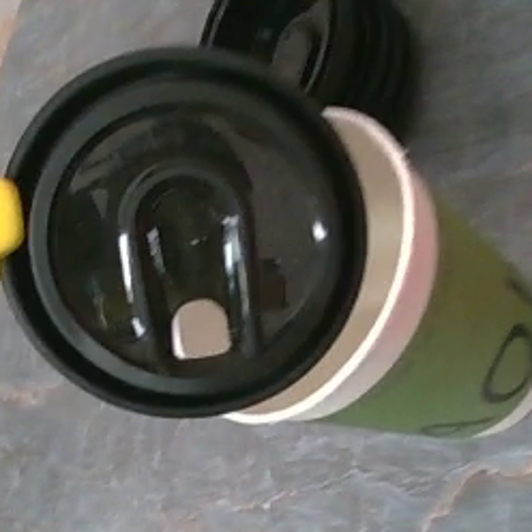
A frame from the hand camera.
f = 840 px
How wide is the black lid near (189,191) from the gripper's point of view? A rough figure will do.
77 mm
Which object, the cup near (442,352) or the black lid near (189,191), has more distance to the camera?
The cup
